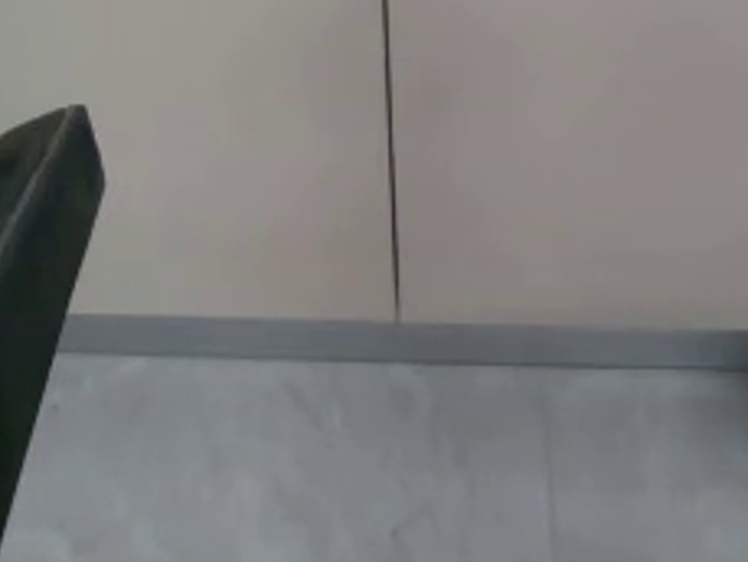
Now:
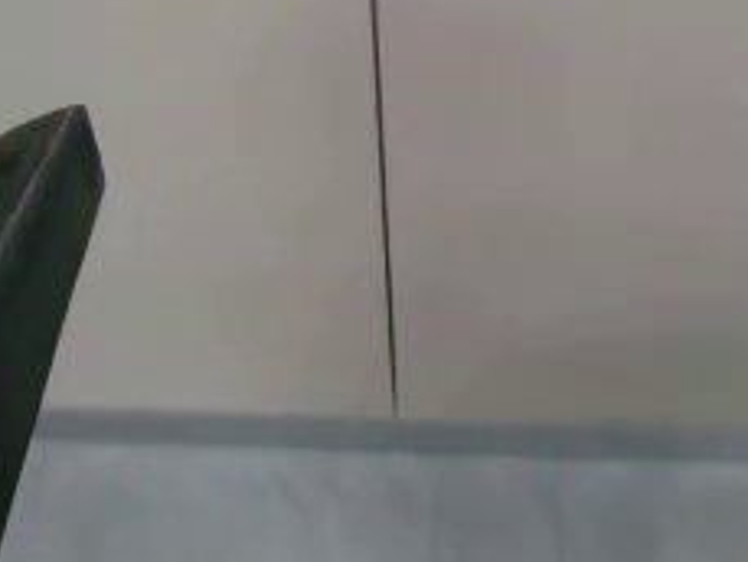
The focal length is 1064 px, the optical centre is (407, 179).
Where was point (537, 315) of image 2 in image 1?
[526, 219]
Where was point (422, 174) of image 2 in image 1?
[423, 82]
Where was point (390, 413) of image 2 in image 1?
[393, 317]
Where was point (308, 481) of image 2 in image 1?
[315, 391]
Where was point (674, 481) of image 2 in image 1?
[653, 390]
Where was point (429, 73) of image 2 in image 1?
out of view
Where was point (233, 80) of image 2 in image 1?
out of view
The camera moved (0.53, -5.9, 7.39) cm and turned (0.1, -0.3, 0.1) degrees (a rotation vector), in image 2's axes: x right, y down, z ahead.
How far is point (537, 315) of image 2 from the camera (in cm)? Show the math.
Match in image 1: (526, 219)
Lens distortion: small
Corrected for the turn = (526, 219) rotated by (-0.1, 0.3, -0.1) degrees = (532, 221)
Shift in y = 221 - 315 = -94 px
Pixels from centre = 221 - 179 = 42 px
Depth = (focal length · move down - pixels from centre · move ahead) / shift = (1064 · (-5.9) - 42 · 7.39) / (-94) = (-6277.6 - 310.38) / (-94) = -6587.98 / (-94) = 70.1 cm
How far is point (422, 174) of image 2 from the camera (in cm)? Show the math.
Match in image 1: (423, 82)
Lens distortion: small
Corrected for the turn = (423, 82) rotated by (-0.1, 0.3, -0.1) degrees = (428, 84)
Shift in y = 84 - 174 = -90 px
Pixels from centre = 84 - 179 = -95 px
Depth = (focal length · move down - pixels from centre · move ahead) / shift = (1064 · (-5.9) - (-95) · 7.39) / (-90) = (-6277.6 - (-702.05)) / (-90) = -5575.55 / (-90) = 62.0 cm
